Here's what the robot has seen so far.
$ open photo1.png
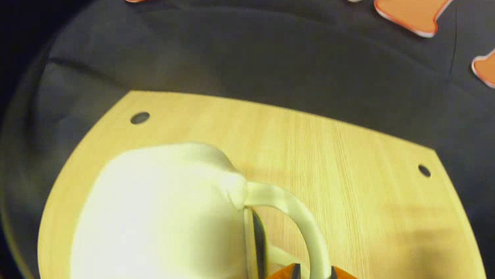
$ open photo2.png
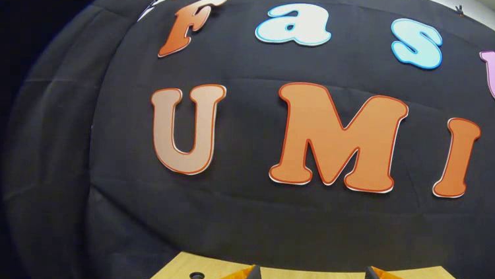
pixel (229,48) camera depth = 0.55m
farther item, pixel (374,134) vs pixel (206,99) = pixel (206,99)
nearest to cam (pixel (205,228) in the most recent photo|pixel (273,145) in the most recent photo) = pixel (273,145) in the most recent photo
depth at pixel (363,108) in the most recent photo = 0.44m
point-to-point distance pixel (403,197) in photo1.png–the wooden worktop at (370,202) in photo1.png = 0.14m
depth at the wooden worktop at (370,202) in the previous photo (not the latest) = 0.45m
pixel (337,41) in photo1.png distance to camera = 0.40m
